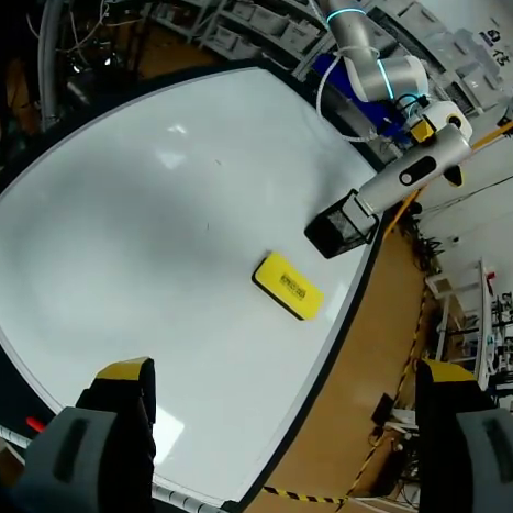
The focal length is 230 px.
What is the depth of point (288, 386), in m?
0.31
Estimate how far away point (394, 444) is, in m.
1.38
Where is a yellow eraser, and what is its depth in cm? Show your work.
Position in the image: (276, 277)
Edges: (262, 264), (318, 311)
Apparent size = sqrt((318 - 262)**2 + (311 - 264)**2) = 73 px
Real size ~ 11.1 cm
Depth = focal length * real size / apparent size = 230 * 11.1 / 73 = 35.0 cm
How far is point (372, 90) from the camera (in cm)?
38.7
